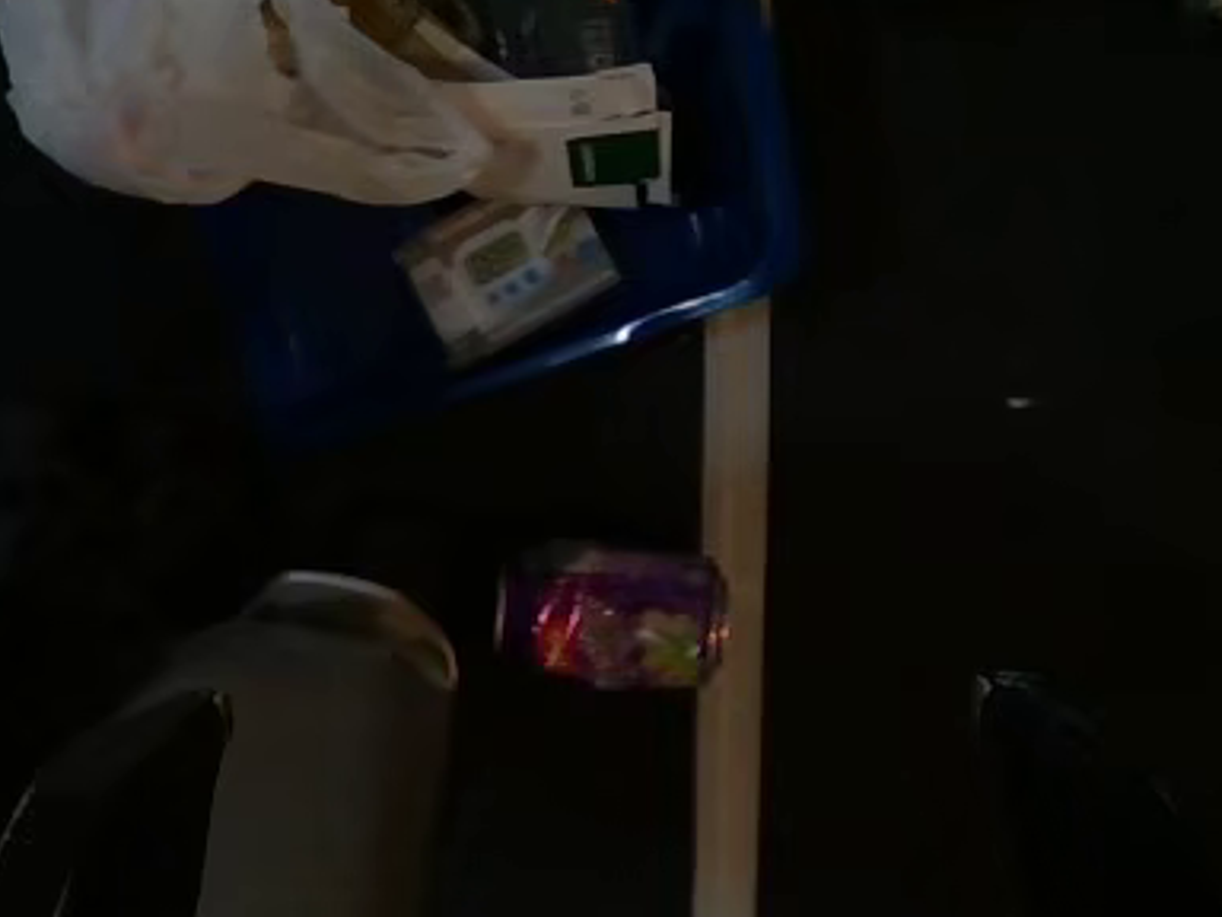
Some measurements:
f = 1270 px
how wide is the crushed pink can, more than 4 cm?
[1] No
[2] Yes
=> 2
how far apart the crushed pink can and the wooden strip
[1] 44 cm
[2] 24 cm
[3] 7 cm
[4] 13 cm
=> 4
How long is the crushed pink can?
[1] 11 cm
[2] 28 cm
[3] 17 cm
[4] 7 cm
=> 1
